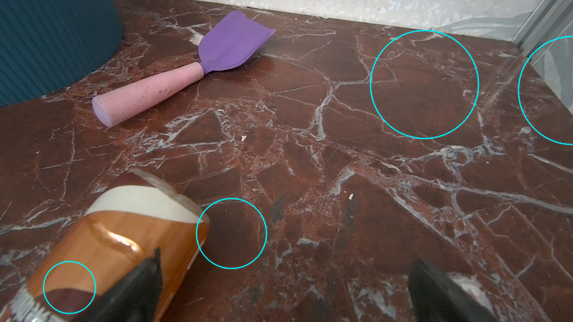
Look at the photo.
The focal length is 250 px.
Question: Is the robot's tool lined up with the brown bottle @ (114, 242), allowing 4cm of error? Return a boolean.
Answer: false

